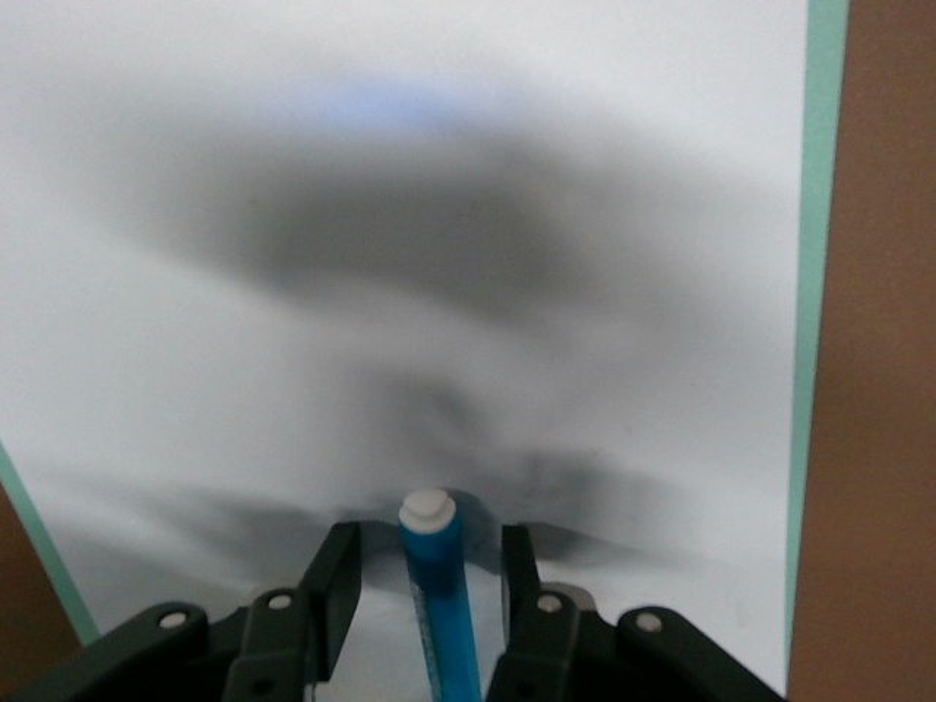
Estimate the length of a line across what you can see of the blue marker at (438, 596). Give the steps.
True span ≈ 1.4 cm
Endpoints: (414, 599), (466, 593)
Span in the image = √((466 - 414)² + (599 - 593)²) = 52 px
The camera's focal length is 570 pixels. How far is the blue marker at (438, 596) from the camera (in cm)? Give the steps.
Distance from the camera = focal length × true span / span in the image = 570 × 1.4 / 52 = 15.3 cm
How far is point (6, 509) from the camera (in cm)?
16.2
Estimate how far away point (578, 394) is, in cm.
14.8
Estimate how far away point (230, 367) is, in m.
0.146
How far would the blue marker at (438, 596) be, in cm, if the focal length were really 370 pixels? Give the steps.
Distance from the camera = focal length × true span / span in the image = 370 × 1.4 / 52 = 10.0 cm
